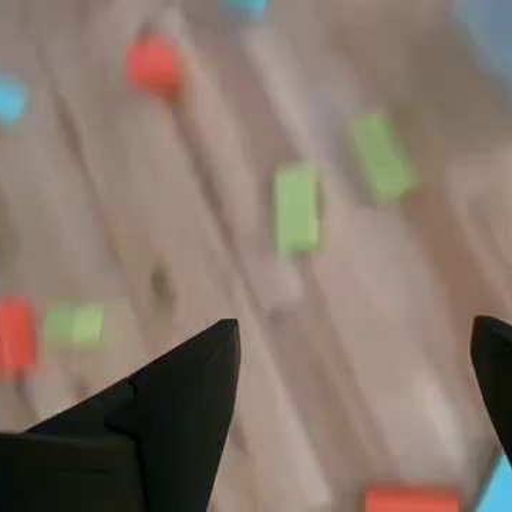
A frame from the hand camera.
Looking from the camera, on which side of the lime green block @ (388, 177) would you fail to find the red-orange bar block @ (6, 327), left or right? right
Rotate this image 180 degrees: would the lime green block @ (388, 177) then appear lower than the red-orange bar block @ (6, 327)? yes
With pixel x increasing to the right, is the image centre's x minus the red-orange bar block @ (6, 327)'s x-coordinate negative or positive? positive
